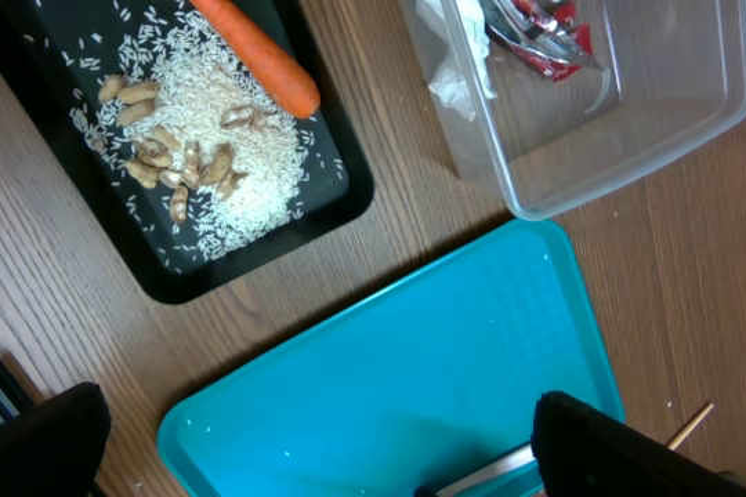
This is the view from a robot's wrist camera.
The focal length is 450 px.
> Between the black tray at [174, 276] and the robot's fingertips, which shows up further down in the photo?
the robot's fingertips
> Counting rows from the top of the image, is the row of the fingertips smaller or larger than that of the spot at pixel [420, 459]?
smaller
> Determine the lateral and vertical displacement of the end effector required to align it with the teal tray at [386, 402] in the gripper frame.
6.1 cm right; 24.9 cm down
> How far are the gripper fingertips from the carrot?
26.6 cm
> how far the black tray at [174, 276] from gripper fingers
28.9 cm
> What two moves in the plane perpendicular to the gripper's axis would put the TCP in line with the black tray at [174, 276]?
11.8 cm left; 10.5 cm down
